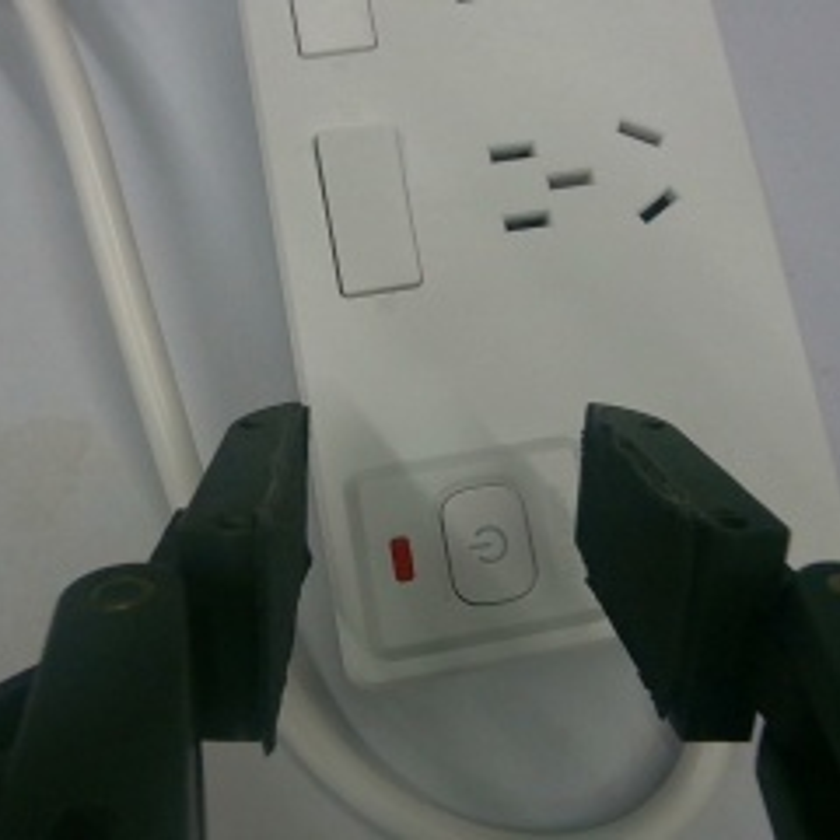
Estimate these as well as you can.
* **real length of the power button:** 0.02 m
* **the power button depth value:** 0.12 m
